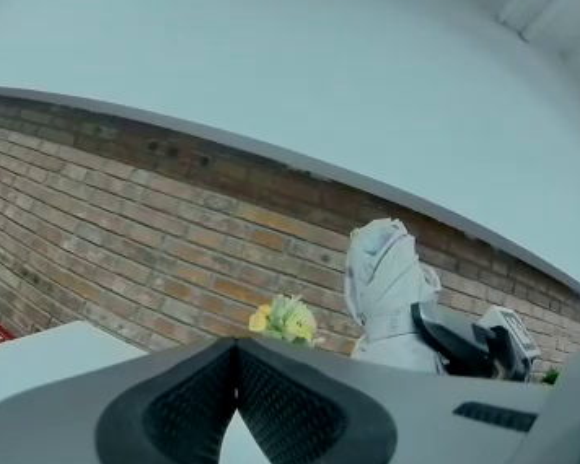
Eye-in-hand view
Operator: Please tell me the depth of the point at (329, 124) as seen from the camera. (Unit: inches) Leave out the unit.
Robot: 26.2
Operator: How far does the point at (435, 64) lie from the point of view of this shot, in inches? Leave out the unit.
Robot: 30.2
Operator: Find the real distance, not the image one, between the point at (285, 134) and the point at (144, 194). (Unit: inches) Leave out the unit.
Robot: 18.7
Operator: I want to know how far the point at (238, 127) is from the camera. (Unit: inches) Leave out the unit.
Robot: 24.3
